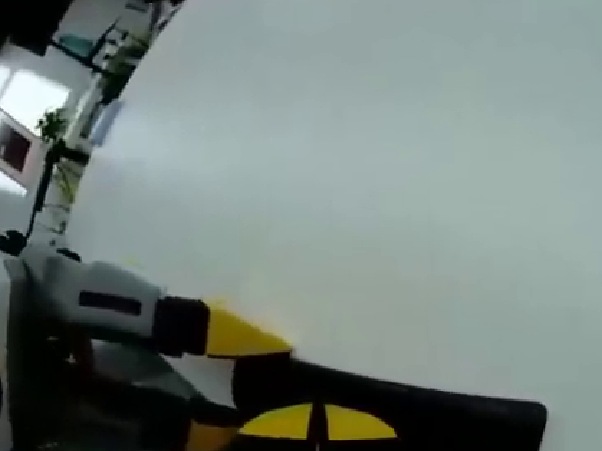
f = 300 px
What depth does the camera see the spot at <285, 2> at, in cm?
Roughly 29.1 cm.
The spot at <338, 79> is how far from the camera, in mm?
It's roughly 192 mm from the lens.
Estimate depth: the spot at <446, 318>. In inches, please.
Approximately 4.4 in.
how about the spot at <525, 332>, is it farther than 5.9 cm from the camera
yep
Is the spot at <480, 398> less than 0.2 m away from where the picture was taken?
yep
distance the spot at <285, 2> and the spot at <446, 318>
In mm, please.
About 364 mm.
